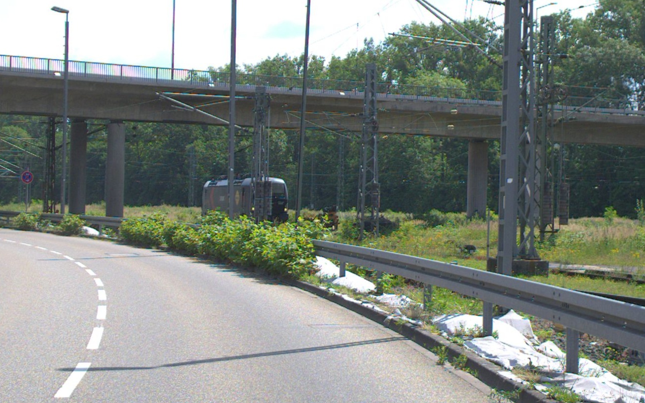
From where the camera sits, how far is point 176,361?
53.0ft

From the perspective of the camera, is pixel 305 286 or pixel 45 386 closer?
pixel 45 386

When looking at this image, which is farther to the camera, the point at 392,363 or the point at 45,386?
the point at 392,363

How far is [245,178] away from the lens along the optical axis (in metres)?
50.2

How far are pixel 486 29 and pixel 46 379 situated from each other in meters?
30.6

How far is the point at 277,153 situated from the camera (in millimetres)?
76721

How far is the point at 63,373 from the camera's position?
592 inches

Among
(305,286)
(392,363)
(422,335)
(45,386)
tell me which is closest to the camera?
(45,386)

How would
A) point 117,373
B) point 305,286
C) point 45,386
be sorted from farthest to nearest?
1. point 305,286
2. point 117,373
3. point 45,386

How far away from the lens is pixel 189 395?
13338mm

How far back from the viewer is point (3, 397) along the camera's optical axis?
13289 millimetres

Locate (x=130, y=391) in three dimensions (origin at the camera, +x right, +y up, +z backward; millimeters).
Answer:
(-1537, -1509, -13623)

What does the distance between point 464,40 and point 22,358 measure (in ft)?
97.8

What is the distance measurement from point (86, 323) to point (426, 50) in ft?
82.7

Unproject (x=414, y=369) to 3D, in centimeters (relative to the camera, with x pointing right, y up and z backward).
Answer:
(84, -152, -1548)

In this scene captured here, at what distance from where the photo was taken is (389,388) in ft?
45.6

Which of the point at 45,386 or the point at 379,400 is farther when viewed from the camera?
the point at 45,386

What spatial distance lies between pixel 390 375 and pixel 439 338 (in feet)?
11.1

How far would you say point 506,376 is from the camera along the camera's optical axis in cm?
1419

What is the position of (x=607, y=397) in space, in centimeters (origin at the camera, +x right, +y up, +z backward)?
(209, -143, -1247)

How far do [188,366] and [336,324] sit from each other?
5.60 meters

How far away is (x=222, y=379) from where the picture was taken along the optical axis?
14574mm

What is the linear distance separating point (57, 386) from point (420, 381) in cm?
305
